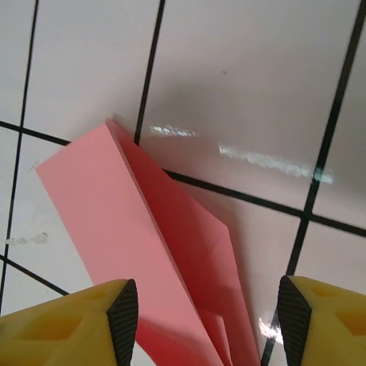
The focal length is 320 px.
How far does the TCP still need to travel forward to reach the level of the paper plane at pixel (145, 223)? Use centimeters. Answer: About 4.7 cm.
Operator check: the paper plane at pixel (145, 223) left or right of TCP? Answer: Left.
